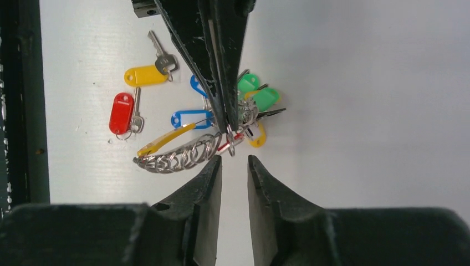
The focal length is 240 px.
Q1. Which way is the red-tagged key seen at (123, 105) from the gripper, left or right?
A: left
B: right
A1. A

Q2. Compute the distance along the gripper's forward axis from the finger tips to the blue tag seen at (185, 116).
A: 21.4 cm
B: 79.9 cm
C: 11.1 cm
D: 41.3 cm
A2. C

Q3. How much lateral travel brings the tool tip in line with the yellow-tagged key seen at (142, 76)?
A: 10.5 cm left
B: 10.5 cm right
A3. A

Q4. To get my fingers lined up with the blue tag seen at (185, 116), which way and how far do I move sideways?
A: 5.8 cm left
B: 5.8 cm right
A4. A

